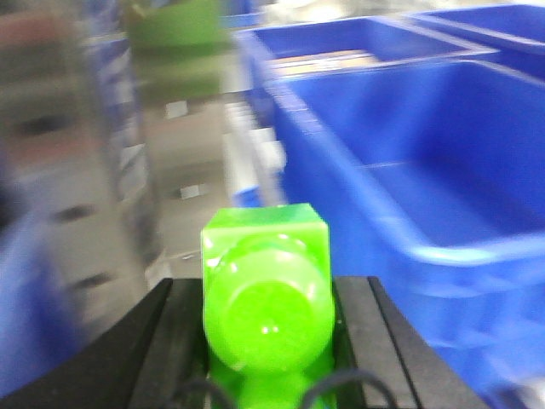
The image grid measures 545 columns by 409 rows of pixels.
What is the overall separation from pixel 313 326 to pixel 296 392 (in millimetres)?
17

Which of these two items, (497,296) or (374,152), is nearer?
(497,296)

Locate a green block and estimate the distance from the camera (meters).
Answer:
(266, 281), 0.087 meters

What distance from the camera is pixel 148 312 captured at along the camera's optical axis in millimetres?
91

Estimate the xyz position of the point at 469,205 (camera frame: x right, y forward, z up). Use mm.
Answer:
(280, 574, -26)

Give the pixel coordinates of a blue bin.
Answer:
(477, 251)

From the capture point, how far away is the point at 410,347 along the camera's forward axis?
8.2cm

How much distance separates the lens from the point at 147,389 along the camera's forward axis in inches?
2.89

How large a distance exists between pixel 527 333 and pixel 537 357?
0.113ft

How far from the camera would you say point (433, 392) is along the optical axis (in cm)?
7.0

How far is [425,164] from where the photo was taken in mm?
679

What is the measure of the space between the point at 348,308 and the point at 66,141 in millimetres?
164

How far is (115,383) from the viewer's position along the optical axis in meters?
0.071

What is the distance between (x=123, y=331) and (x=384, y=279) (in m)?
0.238

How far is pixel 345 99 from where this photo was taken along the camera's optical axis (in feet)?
2.033

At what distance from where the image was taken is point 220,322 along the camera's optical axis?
0.289 ft

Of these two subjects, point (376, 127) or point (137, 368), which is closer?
point (137, 368)

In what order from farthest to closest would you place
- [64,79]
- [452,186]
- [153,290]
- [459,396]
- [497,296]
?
[452,186] > [497,296] > [64,79] > [153,290] > [459,396]

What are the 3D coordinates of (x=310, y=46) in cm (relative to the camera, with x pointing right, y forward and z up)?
(11.8, 105.0, 34.8)
